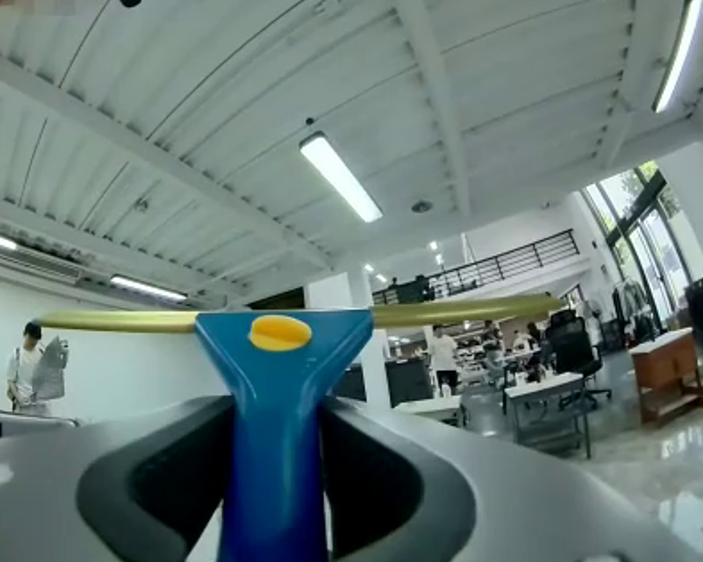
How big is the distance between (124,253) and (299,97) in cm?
288.3

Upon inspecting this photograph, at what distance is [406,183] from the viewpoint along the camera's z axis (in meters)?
2.75

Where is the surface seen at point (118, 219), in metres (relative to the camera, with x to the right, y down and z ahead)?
(-2.455, -0.669, 2.166)

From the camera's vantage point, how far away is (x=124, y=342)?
358.6cm

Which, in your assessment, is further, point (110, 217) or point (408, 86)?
point (110, 217)

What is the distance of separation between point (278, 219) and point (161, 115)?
5.412 ft

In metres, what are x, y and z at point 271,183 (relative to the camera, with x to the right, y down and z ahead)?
(-0.715, -0.907, 2.319)

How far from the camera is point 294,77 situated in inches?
56.66

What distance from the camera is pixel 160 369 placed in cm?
408.9

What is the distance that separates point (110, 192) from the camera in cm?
179.6

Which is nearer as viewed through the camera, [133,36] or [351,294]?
[133,36]

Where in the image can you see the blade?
(460, 312)

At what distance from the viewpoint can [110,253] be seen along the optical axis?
2.45 m

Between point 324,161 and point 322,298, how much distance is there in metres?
2.92

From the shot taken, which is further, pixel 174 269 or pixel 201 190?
pixel 174 269

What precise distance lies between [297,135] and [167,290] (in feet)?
9.95

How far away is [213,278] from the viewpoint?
372.4 centimetres

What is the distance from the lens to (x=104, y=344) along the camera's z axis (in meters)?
3.26
